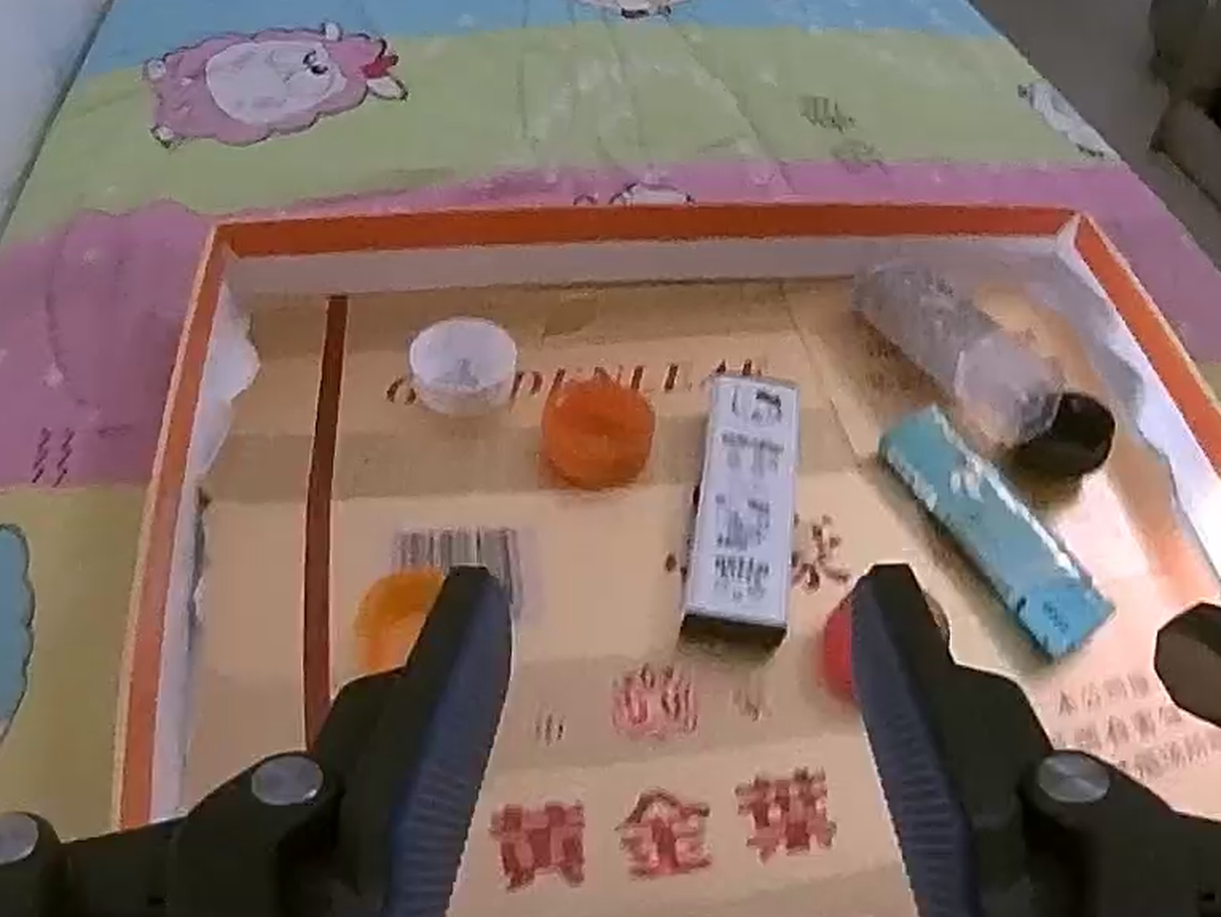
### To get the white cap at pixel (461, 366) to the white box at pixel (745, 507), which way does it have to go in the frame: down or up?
down

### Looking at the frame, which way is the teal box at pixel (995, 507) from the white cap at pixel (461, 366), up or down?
down

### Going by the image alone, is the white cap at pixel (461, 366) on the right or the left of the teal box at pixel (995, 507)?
left

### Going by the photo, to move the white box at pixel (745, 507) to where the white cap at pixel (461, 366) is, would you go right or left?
left

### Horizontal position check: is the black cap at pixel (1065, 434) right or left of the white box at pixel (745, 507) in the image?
right

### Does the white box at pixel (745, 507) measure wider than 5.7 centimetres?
nope

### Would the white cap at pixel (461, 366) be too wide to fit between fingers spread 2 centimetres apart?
yep

